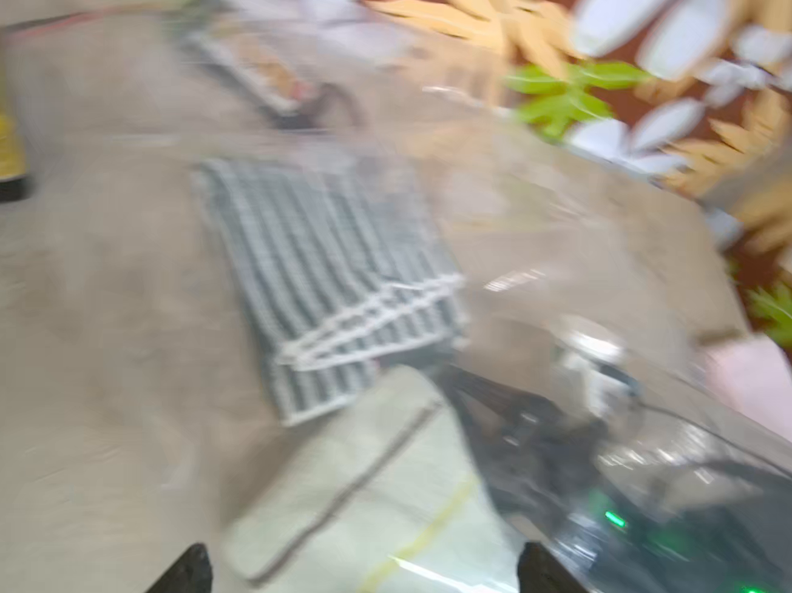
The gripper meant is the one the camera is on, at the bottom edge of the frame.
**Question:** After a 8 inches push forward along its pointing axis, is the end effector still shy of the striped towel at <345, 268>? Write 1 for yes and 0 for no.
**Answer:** 1

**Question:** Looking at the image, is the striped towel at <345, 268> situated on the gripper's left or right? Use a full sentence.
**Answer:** In the photo, the striped towel at <345, 268> is found to the left of the gripper.

